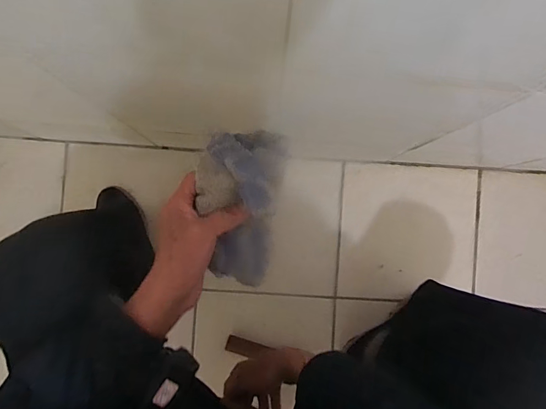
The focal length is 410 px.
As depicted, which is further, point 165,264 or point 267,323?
point 267,323

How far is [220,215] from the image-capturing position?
15.67 inches

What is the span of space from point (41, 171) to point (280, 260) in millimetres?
559

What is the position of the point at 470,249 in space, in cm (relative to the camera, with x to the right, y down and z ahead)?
(43.6, 9.9, 89.5)

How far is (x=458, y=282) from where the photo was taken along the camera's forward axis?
0.889 metres

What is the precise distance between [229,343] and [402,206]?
1.542ft

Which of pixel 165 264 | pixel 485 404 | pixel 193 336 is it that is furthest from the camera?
pixel 193 336

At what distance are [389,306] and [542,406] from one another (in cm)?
43.7

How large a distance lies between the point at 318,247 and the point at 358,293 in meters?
0.135

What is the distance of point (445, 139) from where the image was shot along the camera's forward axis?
0.866m

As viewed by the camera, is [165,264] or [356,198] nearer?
[165,264]

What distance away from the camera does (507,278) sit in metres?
0.903

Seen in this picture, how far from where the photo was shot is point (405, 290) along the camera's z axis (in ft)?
2.911

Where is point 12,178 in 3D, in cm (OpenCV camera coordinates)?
(-57.2, -5.7, 88.9)

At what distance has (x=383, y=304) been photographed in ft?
2.930

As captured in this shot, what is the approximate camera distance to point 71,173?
88.7 cm

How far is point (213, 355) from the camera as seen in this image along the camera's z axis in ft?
2.832

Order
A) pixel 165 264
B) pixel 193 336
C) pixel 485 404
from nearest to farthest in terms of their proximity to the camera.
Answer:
pixel 165 264, pixel 485 404, pixel 193 336

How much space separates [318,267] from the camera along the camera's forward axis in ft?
2.919

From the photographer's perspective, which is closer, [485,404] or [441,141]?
[485,404]

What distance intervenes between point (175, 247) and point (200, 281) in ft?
0.175

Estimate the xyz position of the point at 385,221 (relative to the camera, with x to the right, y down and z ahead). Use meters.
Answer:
(0.247, 0.038, 0.890)

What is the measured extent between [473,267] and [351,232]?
0.283m
